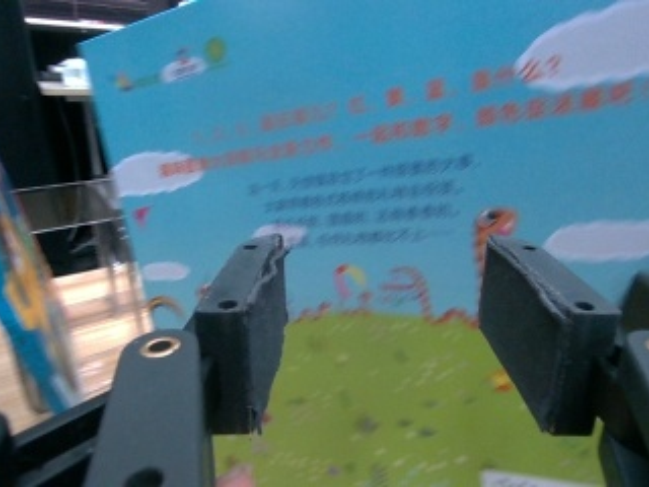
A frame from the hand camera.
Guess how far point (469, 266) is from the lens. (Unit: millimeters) Its depth is about 166 mm.
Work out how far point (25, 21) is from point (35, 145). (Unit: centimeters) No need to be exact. Roughly 36 cm in a straight line.
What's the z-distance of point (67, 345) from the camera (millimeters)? About 347 mm.
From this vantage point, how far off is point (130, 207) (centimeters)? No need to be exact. Estimated at 23 cm.
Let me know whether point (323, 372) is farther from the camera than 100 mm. yes
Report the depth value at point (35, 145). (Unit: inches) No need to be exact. Depth: 57 in.
